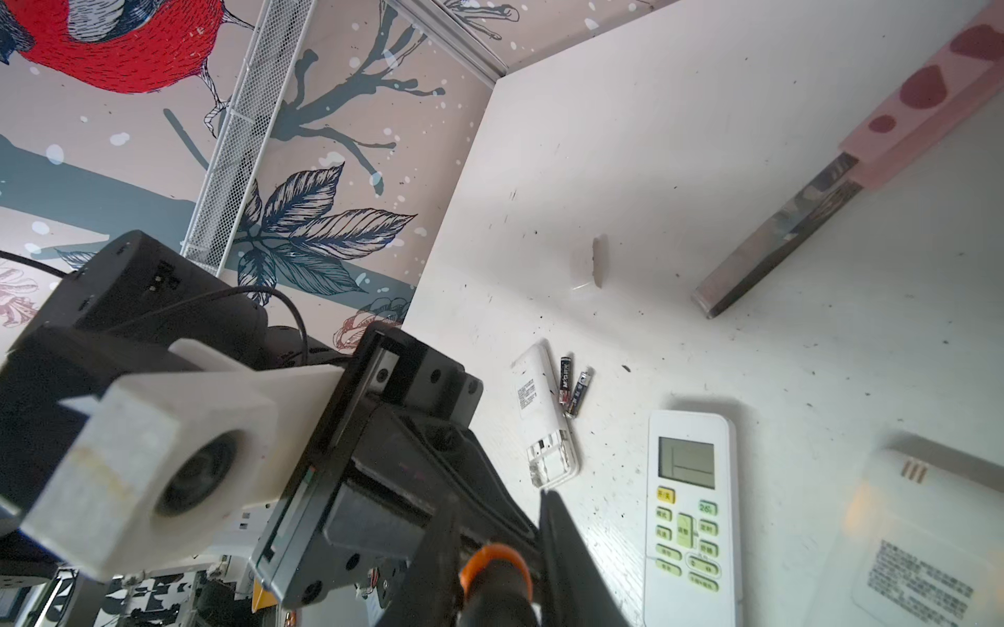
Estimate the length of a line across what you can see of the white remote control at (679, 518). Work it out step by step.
Physical span ≈ 5.5 cm
Edge pixels: (646, 518), (738, 518)
Span in pixels = 738 - 646 = 92 px
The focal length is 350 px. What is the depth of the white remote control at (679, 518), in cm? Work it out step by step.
Distance = focal length × physical span / span in pixels = 350 × 5.5 / 92 = 20.9 cm
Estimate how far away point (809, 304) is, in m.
0.216
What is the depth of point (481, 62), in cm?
70.6
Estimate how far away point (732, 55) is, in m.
0.302
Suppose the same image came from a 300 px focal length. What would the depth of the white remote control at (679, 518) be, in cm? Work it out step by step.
Distance = focal length × physical span / span in pixels = 300 × 5.5 / 92 = 17.9 cm
